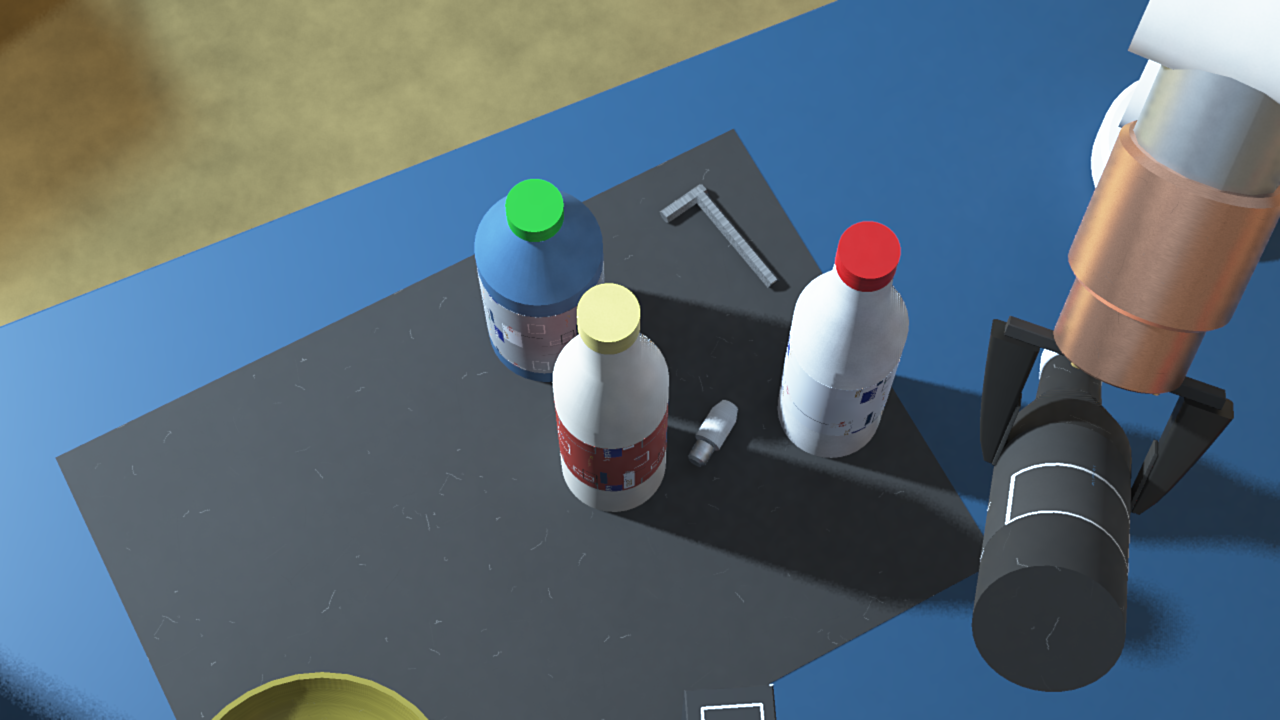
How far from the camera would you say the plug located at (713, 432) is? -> 1.22m
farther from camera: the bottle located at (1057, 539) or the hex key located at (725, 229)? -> the hex key
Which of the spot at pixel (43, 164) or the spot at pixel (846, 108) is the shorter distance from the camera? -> the spot at pixel (846, 108)
